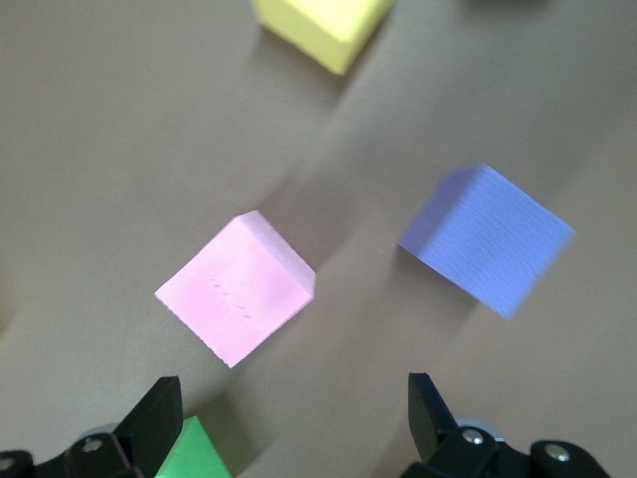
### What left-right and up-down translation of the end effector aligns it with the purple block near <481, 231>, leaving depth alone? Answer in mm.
right by 97 millimetres / up by 59 millimetres

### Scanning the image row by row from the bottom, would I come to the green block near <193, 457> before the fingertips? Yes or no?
yes

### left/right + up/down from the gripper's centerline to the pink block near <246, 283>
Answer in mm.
left by 29 millimetres / up by 31 millimetres

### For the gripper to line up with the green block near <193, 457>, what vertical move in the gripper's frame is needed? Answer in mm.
down by 95 millimetres

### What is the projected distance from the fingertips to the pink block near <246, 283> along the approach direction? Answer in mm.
49 millimetres

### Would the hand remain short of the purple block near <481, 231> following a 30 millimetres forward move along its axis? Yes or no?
yes

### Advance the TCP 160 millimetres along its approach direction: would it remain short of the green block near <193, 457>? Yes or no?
no

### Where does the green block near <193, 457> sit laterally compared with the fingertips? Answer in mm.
left by 73 millimetres

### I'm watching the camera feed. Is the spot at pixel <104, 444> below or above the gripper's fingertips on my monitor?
below

